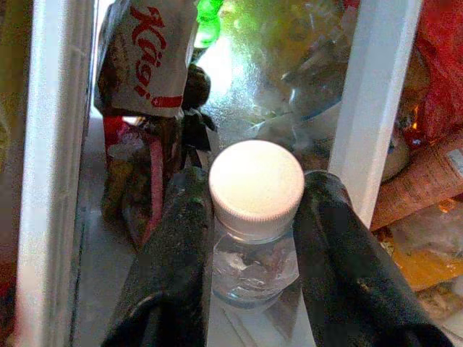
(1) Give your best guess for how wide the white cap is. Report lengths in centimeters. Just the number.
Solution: 2.6
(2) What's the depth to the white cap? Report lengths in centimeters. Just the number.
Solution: 8.6
